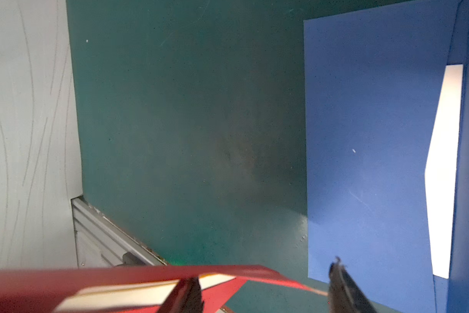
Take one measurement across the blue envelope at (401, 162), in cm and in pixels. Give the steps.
Real span ≈ 21.6 cm
Edges: (398, 4), (404, 312)
Apparent span = sqrt((404 - 398)^2 + (312 - 4)^2) = 308 px
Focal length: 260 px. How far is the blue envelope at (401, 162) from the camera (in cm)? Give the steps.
Distance from the camera = focal length * real span / apparent span = 260 * 21.6 / 308 = 18.2 cm
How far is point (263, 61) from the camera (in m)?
0.242
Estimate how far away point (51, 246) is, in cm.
53.4
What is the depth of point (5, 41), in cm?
39.7
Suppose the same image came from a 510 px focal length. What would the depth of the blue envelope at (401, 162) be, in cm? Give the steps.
Distance from the camera = focal length * real span / apparent span = 510 * 21.6 / 308 = 35.8 cm
